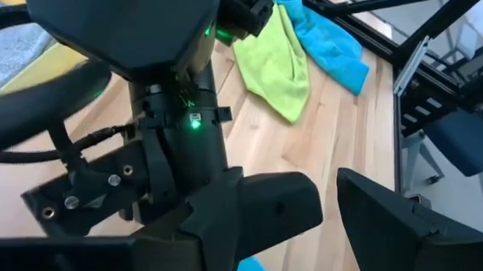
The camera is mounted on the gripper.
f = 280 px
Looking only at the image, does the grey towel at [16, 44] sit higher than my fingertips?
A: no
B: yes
B

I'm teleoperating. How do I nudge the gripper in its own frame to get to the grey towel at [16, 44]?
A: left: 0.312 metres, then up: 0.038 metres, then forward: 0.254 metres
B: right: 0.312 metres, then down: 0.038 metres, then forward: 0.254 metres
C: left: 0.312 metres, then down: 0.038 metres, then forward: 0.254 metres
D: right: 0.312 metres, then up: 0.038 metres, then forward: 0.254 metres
A

